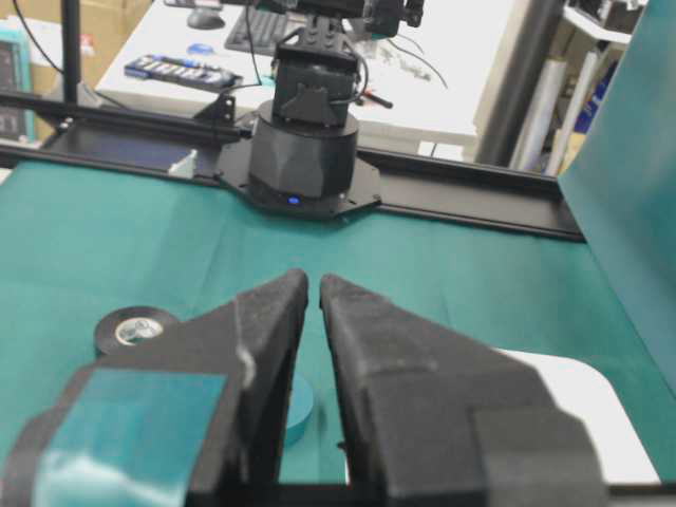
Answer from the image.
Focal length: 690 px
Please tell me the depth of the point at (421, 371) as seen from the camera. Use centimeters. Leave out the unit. 9.0
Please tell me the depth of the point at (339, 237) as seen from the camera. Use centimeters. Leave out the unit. 79.6
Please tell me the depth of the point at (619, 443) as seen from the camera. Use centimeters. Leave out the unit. 52.2
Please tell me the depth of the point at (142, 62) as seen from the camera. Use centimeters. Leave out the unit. 116.7
